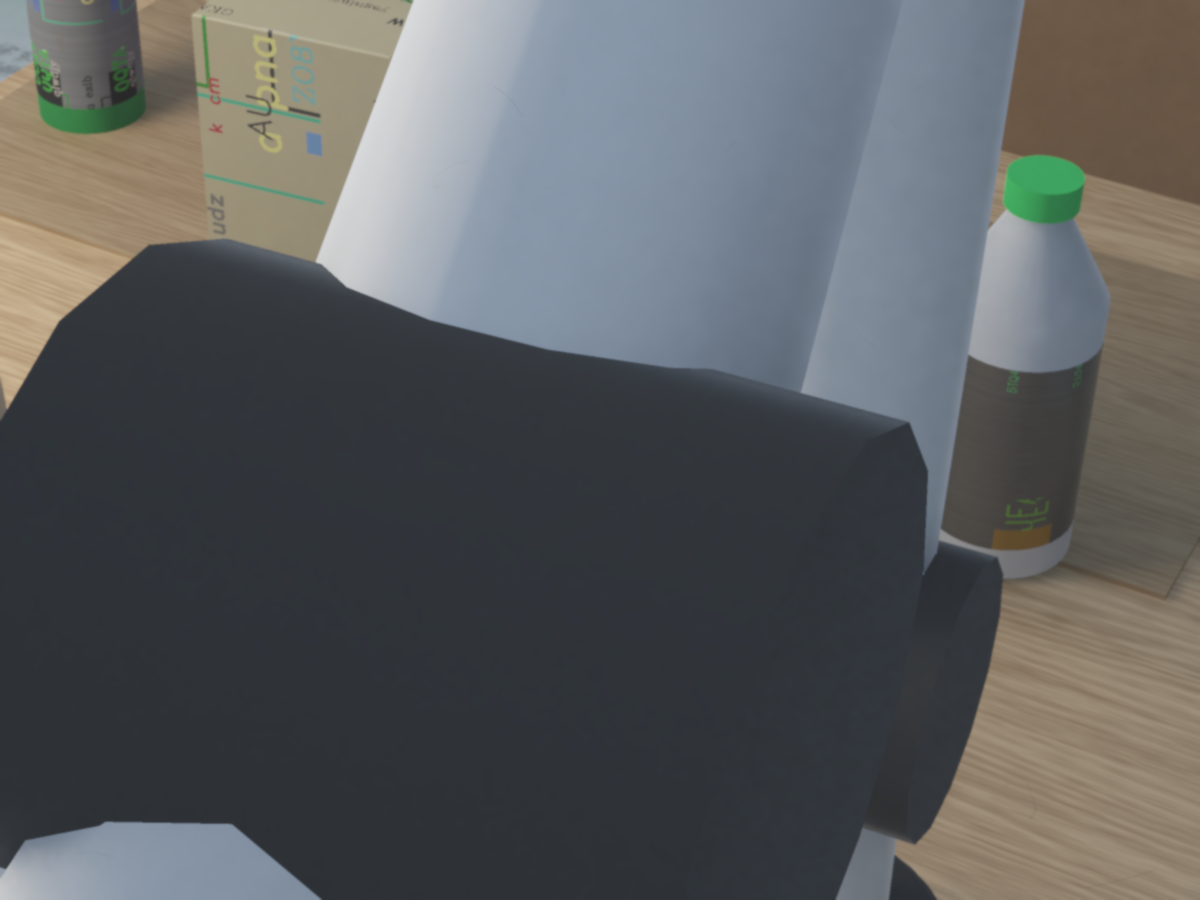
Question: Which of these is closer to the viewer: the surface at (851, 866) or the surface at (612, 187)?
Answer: the surface at (612, 187)

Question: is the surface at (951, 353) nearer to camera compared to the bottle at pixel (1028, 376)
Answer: yep

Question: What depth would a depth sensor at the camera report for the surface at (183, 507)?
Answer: 11.5 inches

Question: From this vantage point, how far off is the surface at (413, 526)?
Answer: 11.2 inches

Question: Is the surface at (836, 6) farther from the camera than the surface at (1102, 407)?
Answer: nope

